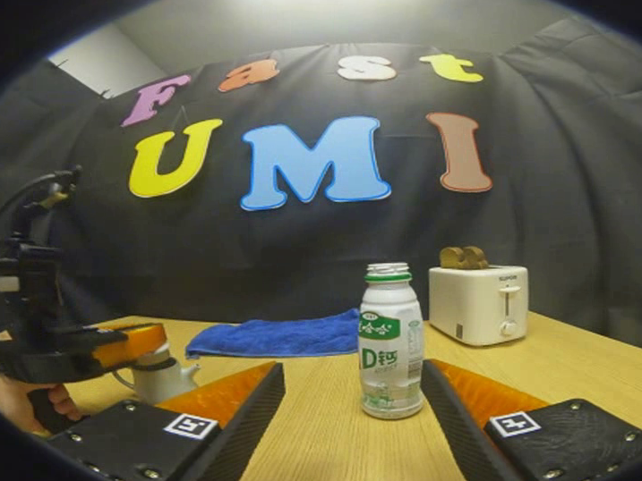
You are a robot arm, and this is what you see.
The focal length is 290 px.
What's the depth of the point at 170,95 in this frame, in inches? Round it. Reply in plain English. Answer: The point at 170,95 is at a depth of 34 inches.
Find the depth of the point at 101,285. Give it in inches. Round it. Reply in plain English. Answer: Looking through the camera, the point at 101,285 is about 29 inches away.
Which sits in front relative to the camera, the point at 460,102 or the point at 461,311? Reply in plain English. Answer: Of the two, the point at 460,102 and the point at 461,311, the one nearest the camera is the point at 461,311.
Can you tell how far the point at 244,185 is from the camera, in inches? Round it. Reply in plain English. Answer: The depth of the point at 244,185 is 29 inches.
